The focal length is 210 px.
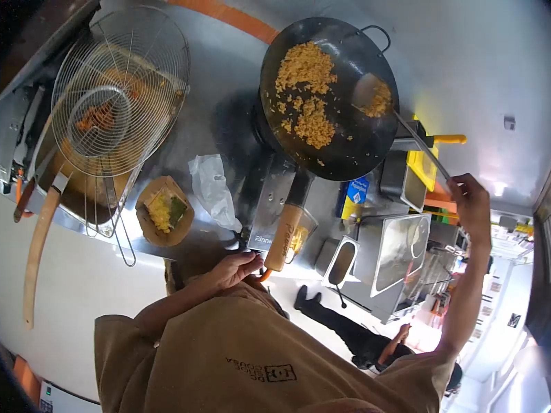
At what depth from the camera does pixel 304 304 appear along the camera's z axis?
1.731m

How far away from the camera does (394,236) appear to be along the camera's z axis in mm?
935

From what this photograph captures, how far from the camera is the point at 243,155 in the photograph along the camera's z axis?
0.616 m

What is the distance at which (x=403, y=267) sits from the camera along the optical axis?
0.963 metres

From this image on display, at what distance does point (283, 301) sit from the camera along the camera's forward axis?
6.120ft

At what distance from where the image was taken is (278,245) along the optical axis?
0.379 metres

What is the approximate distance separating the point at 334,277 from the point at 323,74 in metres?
0.631

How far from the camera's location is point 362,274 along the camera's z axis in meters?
0.842

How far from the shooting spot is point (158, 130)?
0.298 metres

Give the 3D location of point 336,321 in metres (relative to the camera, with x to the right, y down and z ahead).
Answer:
(0.478, 0.941, 1.487)

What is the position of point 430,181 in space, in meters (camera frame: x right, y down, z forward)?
(0.749, -0.126, 0.822)

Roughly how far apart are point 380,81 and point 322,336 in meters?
1.465

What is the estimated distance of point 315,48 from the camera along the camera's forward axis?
393 mm

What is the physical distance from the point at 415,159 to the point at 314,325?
1.363 m

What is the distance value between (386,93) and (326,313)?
67.51 inches

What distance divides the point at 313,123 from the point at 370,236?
559 mm

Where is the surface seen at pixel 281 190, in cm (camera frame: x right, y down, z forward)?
(1.4, -4.0, 52.9)

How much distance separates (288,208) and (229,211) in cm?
18.9
